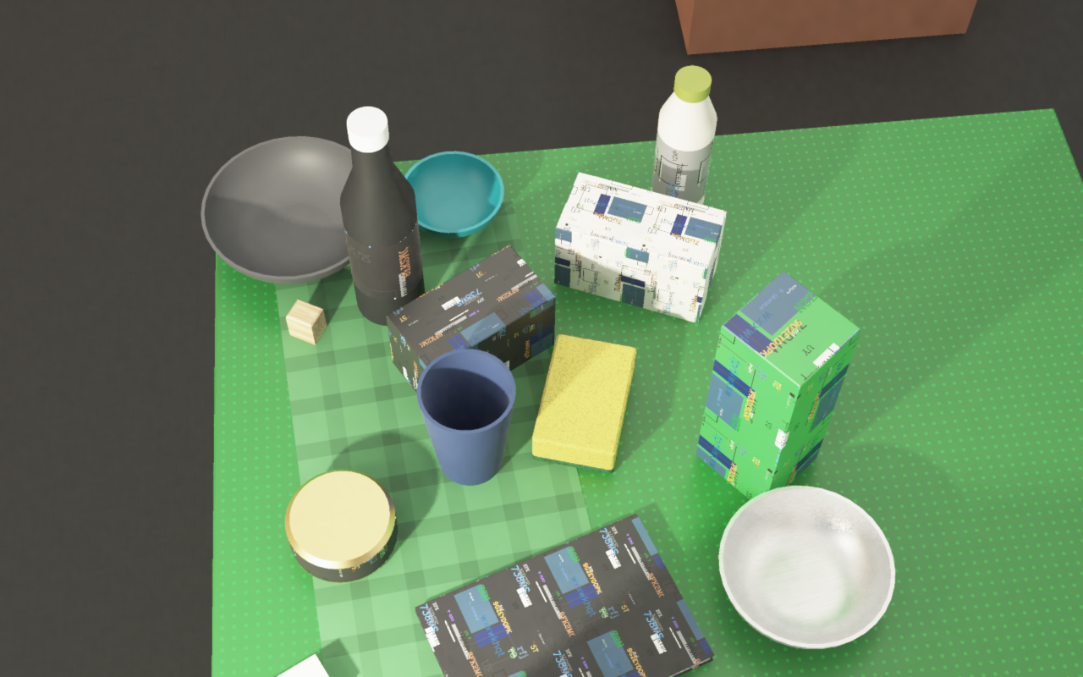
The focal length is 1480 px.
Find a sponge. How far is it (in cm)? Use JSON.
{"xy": [584, 404], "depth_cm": 120.0}
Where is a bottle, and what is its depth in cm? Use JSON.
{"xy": [685, 138], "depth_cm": 125.6}
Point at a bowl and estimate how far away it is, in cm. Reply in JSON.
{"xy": [280, 210], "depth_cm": 134.2}
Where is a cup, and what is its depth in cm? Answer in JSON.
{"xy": [467, 405], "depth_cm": 119.5}
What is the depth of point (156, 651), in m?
1.838
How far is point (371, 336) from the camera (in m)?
1.275
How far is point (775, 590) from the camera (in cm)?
114.7
